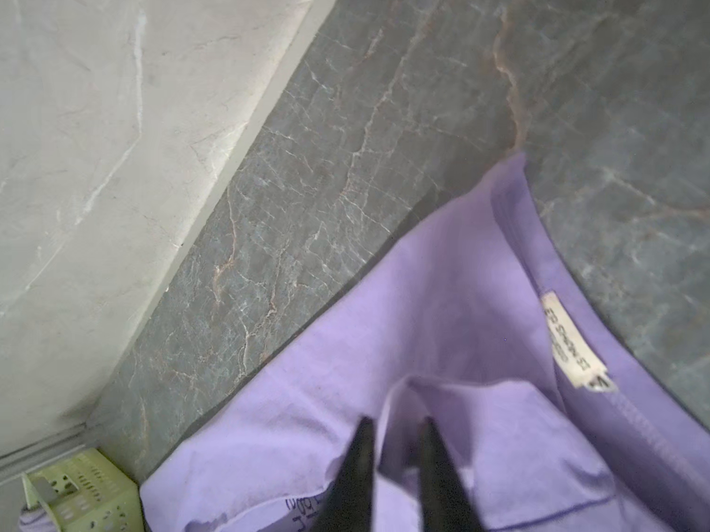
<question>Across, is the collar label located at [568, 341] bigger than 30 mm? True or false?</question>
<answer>false</answer>
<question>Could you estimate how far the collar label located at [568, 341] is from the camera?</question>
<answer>The camera is 14.8 cm from the collar label located at [568, 341].</answer>
